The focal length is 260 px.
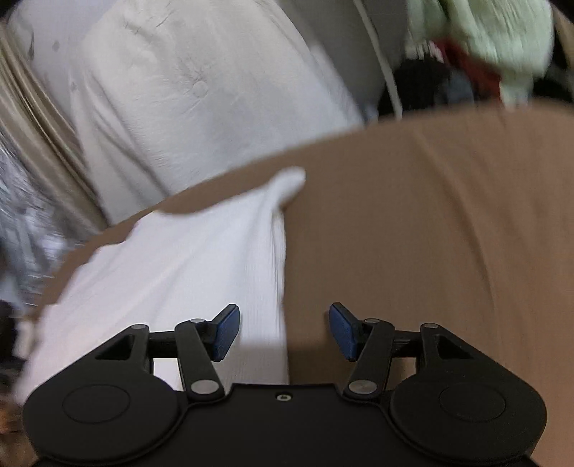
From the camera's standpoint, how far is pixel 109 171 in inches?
27.77

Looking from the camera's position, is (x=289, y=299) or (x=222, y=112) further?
(x=222, y=112)

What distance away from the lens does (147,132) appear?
1.812 ft

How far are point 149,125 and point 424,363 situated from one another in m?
0.69

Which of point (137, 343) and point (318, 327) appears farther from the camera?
point (318, 327)

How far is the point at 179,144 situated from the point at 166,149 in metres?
0.04

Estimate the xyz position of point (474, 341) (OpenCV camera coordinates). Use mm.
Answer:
(114, 51, 121)

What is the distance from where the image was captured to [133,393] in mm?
50

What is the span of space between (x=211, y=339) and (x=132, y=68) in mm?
728

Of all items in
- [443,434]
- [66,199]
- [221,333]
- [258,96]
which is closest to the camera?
[443,434]

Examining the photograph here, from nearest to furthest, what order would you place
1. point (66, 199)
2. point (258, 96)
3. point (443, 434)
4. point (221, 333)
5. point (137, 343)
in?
point (443, 434) → point (137, 343) → point (221, 333) → point (258, 96) → point (66, 199)

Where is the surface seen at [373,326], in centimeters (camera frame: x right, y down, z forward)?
(3.6, 2.7, 9.5)

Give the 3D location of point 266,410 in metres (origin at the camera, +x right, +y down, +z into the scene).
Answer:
(-0.003, 0.034, 0.051)

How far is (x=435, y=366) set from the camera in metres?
0.06

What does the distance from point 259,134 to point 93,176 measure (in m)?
0.58

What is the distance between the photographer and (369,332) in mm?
98

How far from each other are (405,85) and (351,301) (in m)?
0.73

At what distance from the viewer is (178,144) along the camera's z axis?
578 millimetres

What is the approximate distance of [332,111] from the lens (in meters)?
0.57

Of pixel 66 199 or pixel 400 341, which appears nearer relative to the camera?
pixel 400 341

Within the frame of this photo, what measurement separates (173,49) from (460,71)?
2.633ft

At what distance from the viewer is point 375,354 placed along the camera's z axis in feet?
0.24

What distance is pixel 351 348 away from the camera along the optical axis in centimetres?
10.2
